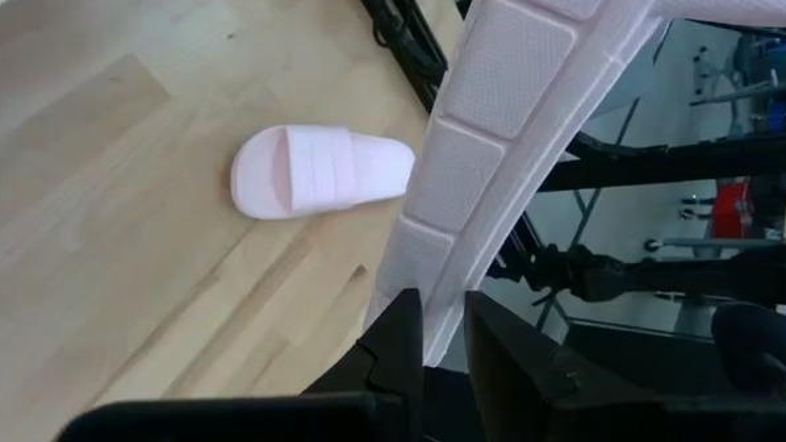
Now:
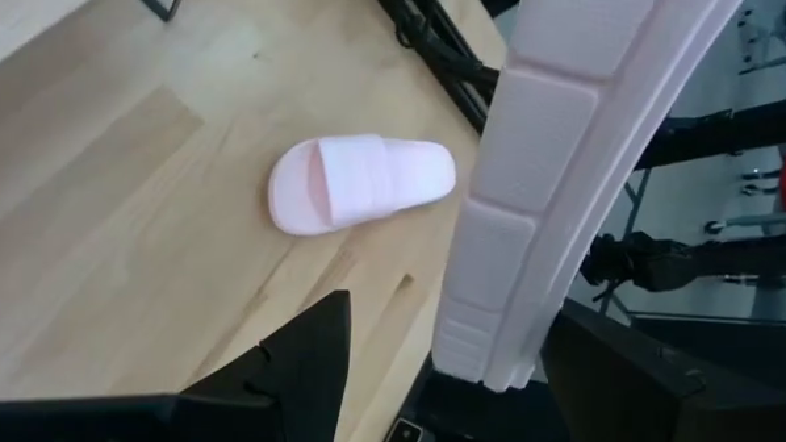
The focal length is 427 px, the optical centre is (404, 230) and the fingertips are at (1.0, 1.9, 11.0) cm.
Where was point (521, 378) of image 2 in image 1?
[434, 357]
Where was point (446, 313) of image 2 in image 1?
[377, 305]
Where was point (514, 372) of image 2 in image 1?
[430, 352]
